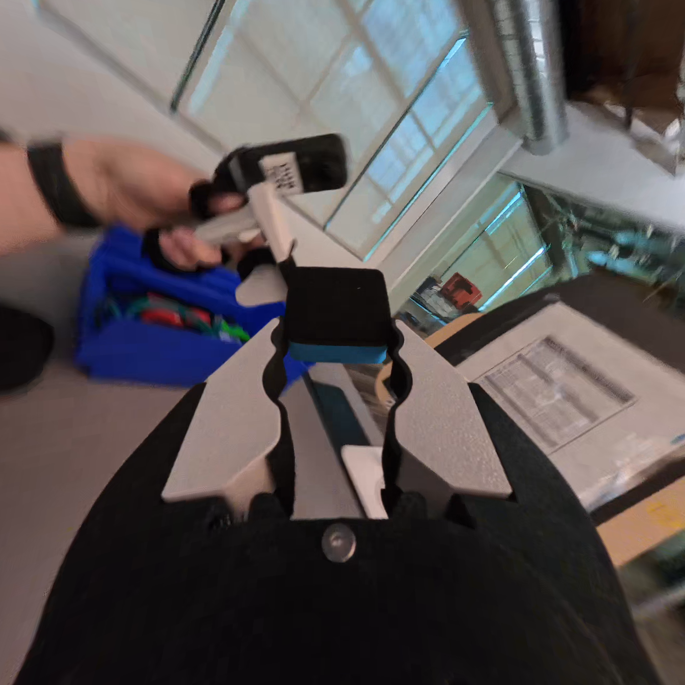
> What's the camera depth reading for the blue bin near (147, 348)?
32.2 cm
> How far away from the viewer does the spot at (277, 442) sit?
7.2 cm
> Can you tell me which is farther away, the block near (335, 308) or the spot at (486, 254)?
the spot at (486, 254)
